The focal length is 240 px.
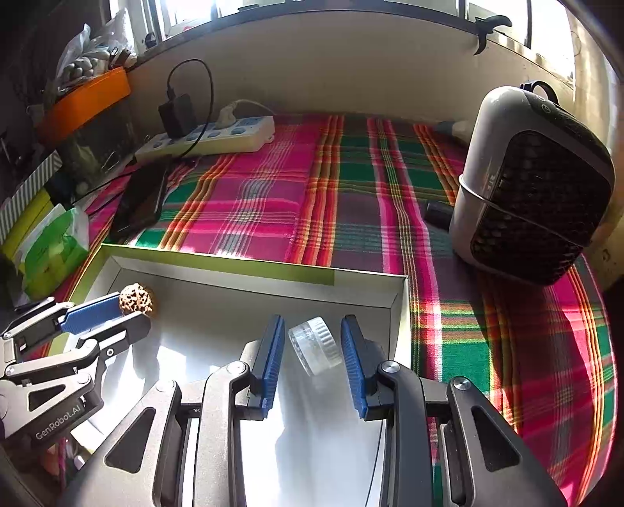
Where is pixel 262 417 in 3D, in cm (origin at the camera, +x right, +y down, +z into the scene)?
(-1.6, 5.2, 6.7)

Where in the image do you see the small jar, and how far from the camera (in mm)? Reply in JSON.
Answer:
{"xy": [316, 345], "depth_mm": 108}

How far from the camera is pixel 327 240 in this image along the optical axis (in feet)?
0.594

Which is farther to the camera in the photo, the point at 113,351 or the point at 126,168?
the point at 126,168

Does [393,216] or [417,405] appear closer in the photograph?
[417,405]

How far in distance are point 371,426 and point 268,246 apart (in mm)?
141

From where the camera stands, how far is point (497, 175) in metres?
0.096

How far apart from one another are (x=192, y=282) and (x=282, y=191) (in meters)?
0.118

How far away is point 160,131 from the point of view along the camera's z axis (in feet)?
1.296

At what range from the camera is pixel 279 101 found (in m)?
0.353

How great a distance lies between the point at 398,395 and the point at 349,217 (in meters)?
0.153

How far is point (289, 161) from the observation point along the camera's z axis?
0.851ft

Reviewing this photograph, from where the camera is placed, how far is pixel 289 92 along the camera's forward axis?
0.337m

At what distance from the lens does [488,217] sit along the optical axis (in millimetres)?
114

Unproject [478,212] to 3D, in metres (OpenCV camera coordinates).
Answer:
(0.103, -0.030, 0.119)

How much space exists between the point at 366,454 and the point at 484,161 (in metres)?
0.170

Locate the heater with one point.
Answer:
(534, 183)

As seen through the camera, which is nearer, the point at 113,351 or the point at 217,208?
the point at 113,351

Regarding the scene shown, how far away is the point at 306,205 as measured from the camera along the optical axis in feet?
0.678
